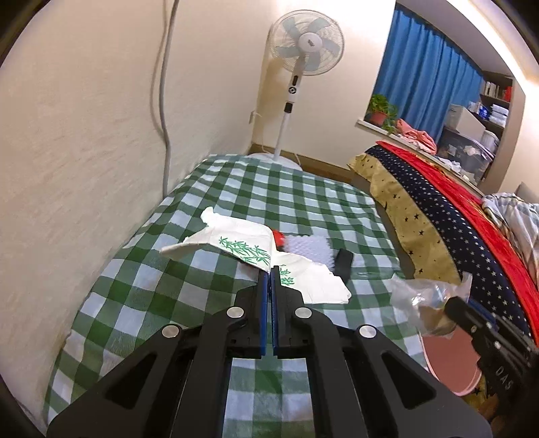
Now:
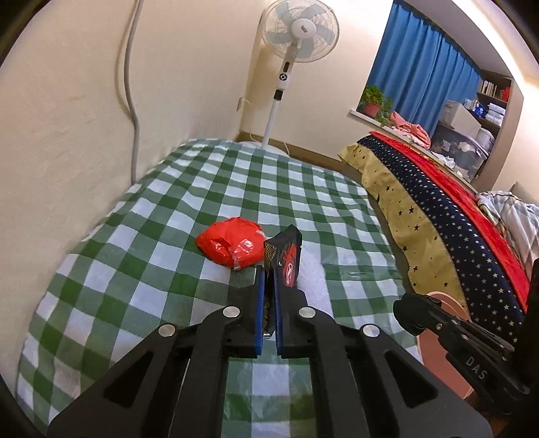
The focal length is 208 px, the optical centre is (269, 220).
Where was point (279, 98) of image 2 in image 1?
[289, 111]
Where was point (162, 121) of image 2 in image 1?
[188, 139]
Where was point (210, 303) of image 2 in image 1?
hidden
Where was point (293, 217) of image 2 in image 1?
[310, 226]
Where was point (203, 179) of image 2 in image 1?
[229, 193]
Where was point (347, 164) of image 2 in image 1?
[356, 174]
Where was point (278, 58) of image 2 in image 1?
[286, 72]
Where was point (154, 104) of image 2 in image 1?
[181, 125]
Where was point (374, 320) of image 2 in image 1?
[380, 315]
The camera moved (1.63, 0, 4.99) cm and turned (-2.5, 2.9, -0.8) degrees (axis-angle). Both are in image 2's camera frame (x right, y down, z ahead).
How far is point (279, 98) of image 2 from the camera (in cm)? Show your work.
Same point in image 1: (289, 111)
Lens distortion: too large to triangulate
Depth by eye: about 110.0 cm
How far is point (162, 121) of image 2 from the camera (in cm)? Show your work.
Same point in image 1: (188, 139)
Lens distortion: too large to triangulate
Depth by eye: about 33.4 cm
